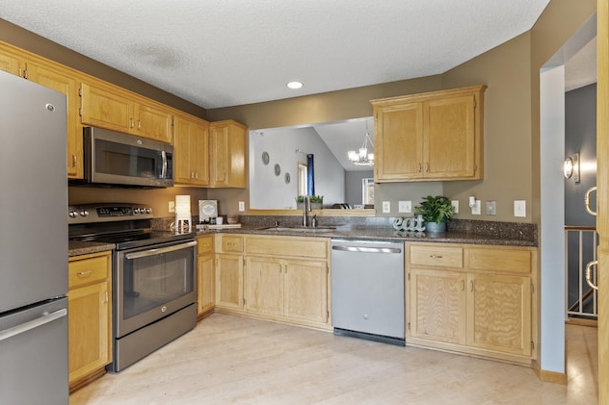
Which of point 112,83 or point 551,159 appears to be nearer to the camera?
point 551,159

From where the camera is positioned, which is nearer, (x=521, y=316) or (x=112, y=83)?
(x=521, y=316)

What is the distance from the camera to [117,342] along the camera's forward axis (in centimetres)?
220

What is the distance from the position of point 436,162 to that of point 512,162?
21.5 inches

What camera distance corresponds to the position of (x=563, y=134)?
6.81 feet

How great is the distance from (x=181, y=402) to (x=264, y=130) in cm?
284

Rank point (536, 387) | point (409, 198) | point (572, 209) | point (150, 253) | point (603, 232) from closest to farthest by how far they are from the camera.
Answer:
point (603, 232)
point (536, 387)
point (150, 253)
point (409, 198)
point (572, 209)

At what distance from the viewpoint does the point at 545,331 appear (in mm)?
2098

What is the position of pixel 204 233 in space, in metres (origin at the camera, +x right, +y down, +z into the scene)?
(-0.98, 0.30, 3.18)

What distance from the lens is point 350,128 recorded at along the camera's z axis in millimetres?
7132

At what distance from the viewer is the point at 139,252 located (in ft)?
7.70

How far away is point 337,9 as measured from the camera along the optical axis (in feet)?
6.55

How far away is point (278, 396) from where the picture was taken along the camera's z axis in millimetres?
1943

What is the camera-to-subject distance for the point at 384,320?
262cm

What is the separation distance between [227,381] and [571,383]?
7.20 feet

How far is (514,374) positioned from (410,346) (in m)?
0.69

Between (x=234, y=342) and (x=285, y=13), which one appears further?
(x=234, y=342)

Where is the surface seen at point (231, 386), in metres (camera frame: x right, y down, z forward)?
(-0.46, 1.17, 2.05)

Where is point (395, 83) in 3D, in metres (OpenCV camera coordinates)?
(0.90, -1.19, 3.19)

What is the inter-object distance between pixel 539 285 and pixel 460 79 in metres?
1.79

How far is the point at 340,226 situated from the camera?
3.45 m

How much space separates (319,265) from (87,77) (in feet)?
7.66

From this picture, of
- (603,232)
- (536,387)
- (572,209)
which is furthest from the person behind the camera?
(572,209)
